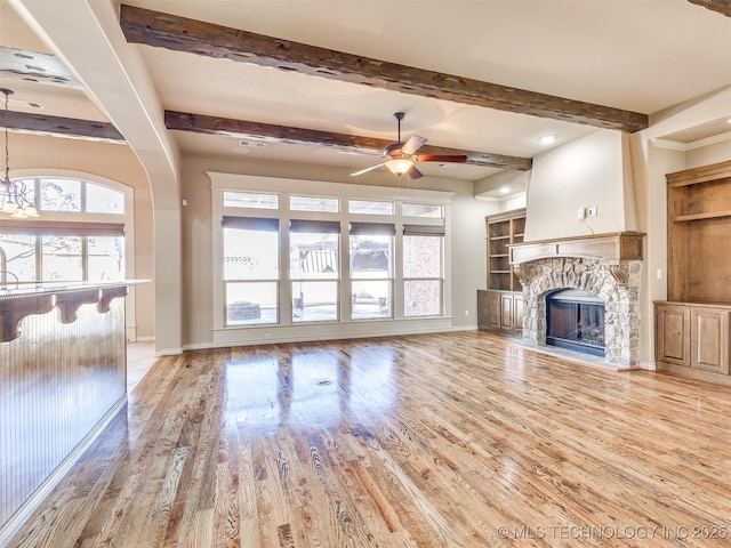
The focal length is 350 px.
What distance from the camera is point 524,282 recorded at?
6.36 m

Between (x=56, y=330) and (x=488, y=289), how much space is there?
729cm

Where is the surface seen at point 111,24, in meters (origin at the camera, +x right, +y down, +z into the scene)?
(-1.62, -1.59, 2.23)

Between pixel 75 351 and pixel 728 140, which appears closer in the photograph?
pixel 75 351

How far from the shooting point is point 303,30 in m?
2.88

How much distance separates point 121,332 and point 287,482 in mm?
2626

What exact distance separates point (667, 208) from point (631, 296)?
1.27m

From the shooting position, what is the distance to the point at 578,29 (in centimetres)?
288

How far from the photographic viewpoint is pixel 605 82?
12.3ft

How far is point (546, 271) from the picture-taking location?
5918 mm

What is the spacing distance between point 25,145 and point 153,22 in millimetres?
5492

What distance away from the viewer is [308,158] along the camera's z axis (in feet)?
20.5

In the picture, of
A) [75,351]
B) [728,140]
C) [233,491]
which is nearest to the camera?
[233,491]

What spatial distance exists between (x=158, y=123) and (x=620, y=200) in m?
5.72

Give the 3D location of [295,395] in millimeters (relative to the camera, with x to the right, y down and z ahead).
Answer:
(-747, 1293, 3729)

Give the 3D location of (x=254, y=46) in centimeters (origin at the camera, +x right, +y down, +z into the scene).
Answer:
(-92, -188, 290)

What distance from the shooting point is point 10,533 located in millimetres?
1753

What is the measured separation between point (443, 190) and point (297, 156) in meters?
3.24

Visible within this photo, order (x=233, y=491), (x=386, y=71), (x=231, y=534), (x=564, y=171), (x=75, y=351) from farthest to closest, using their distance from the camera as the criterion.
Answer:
(x=564, y=171) → (x=386, y=71) → (x=75, y=351) → (x=233, y=491) → (x=231, y=534)

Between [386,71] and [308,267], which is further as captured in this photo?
[308,267]

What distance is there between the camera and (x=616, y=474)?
2242 millimetres

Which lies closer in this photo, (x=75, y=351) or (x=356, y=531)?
(x=356, y=531)

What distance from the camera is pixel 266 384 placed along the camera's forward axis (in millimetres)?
4102
